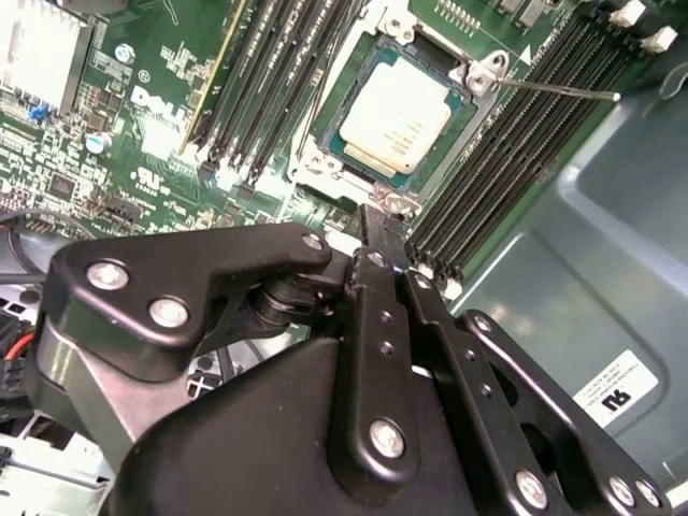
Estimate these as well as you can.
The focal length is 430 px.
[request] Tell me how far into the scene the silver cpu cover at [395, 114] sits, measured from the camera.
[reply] approximately 199 millimeters
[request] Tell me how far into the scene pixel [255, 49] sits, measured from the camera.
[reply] approximately 188 millimeters
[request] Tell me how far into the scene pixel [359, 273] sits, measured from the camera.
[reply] approximately 113 millimeters
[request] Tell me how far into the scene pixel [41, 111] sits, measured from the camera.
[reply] approximately 194 millimeters
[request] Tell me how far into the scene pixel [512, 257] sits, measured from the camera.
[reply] approximately 231 millimeters
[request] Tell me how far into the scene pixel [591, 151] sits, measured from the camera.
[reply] approximately 215 millimeters
